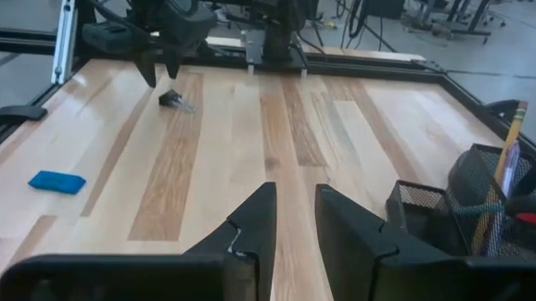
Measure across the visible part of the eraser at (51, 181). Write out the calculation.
True span ≈ 5.4 cm
Edges: (31, 178), (84, 186)
Apparent span = sqrt((84 - 31)^2 + (186 - 178)^2) = 54 px
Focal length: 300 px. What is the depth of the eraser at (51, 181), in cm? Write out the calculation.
Distance from the camera = focal length * true span / apparent span = 300 * 5.4 / 54 = 30.0 cm
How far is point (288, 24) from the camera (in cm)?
56.9
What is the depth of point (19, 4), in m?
3.31
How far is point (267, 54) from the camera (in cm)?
61.0
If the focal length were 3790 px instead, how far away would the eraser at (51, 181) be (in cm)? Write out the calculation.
Distance from the camera = focal length * true span / apparent span = 3790 * 5.4 / 54 = 379.0 cm
